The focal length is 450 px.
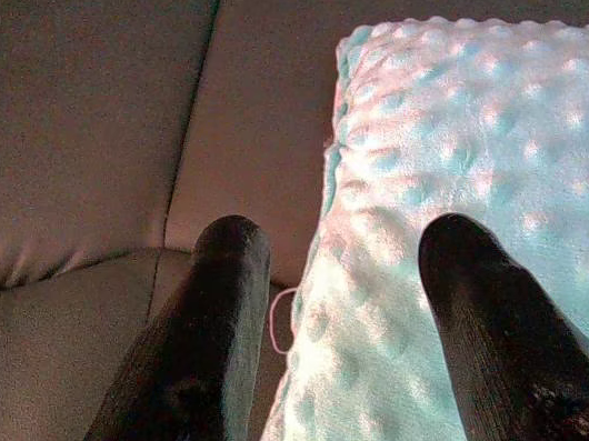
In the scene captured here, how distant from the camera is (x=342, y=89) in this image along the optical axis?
22.6 centimetres

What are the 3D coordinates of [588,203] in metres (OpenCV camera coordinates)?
(0.089, -0.005, 0.130)

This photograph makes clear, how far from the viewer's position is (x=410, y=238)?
0.475 ft

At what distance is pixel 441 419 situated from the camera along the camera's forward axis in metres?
0.12

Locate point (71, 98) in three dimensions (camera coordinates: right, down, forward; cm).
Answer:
(-14.2, -7.8, 29.0)

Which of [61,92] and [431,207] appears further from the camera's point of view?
[61,92]

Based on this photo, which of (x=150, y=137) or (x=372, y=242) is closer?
(x=372, y=242)

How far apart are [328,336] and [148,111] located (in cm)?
20.2

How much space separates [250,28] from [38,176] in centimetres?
16.4

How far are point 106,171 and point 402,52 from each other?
180 mm

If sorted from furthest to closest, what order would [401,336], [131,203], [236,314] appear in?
[131,203] > [401,336] > [236,314]

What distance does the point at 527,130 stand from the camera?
147mm

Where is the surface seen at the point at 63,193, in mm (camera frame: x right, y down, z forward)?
(-132, -15, 262)

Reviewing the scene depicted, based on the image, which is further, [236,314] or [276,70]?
[276,70]

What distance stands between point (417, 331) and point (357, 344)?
0.02 m

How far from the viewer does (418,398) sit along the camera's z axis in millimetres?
124

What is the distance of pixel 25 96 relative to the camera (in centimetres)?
29.2

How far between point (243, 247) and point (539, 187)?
0.10 meters

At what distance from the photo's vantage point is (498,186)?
0.14 m

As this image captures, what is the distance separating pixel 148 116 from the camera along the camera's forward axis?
0.28 m

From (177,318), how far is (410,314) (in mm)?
85

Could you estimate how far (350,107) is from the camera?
20.3cm

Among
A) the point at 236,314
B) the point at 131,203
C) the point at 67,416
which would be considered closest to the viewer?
the point at 236,314
